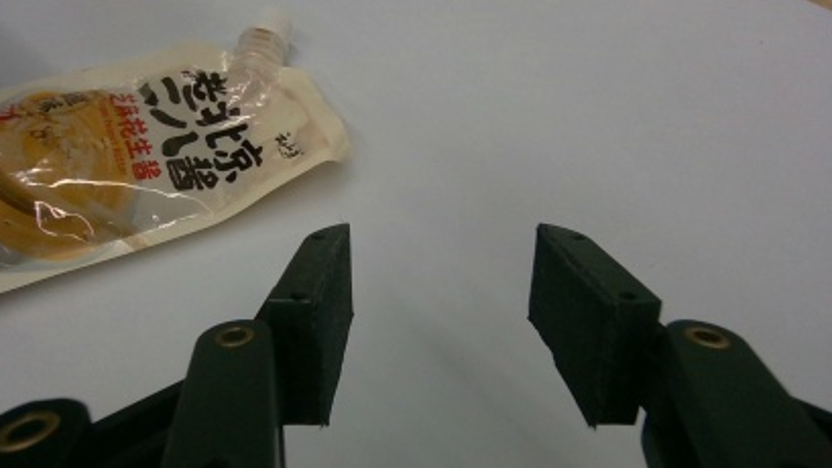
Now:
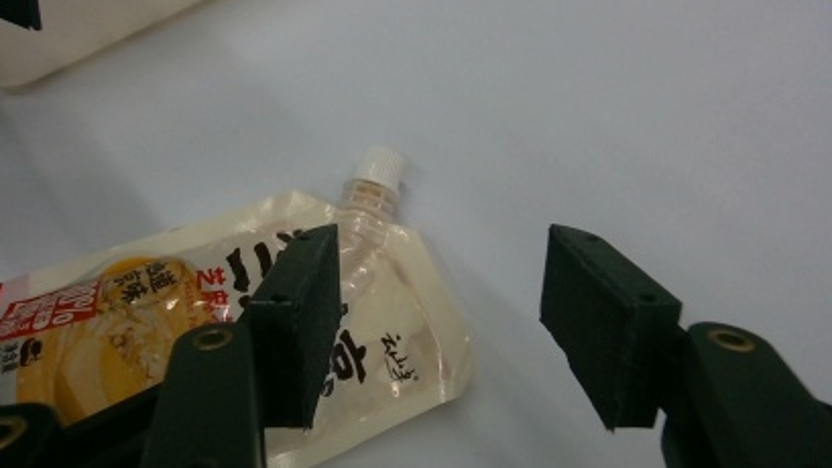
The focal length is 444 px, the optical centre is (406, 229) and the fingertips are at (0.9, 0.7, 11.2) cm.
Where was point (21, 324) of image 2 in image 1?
out of view
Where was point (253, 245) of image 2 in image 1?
[160, 78]
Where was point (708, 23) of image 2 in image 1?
out of view
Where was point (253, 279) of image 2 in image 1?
[161, 100]
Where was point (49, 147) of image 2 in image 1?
out of view
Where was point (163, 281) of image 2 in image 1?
[78, 100]
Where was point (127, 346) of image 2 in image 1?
[47, 138]
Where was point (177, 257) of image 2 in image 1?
[90, 89]
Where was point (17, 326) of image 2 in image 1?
out of view
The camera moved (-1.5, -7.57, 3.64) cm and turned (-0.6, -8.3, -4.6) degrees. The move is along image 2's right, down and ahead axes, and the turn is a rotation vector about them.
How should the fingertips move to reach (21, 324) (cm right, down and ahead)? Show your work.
Same point in image 1: out of view, so can't triangulate
Depth by eye: about 13.1 cm
Right of the camera = (x - centre x) * depth / focal length = (21 - 406) * 13.1 / 444 = -11.4 cm
Down from the camera = (y - centre y) * depth / focal length = (324 - 229) * 13.1 / 444 = 2.8 cm
From the fingertips = (right, down, depth) - fingertips = (-11.4, 2.8, 13.1) - (0.9, 0.7, 11.2) = (-12.3, 2.1, 1.9) cm
Between the fingers? no
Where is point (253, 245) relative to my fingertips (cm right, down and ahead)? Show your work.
Same point in image 1: (160, 78)
Lens distortion: small
With the camera's turn undone = (160, 78) rotated by (0.6, 8.3, 4.6) degrees = (249, 67)
Parallax in y = 67 - 245 = -178 px
Pixels from centre = 67 - 229 = -162 px
Depth = (focal length * move down - pixels from centre * move ahead) / parallax = (444 * (-7.57) - (-162) * 3.64) / (-178) = (-3361.08 - (-589.68)) / (-178) = -2771.4 / (-178) = 15.6 cm
Right of the camera = (x - centre x) * depth / focal length = (253 - 406) * 15.6 / 444 = -5.4 cm
Down from the camera = (y - centre y) * depth / focal length = (245 - 229) * 15.6 / 444 = 0.6 cm
From the fingertips = (right, down, depth) - fingertips = (-5.4, 0.6, 15.6) - (0.9, 0.7, 11.2) = (-6.3, -0.1, 4.4) cm
Between the fingers? no
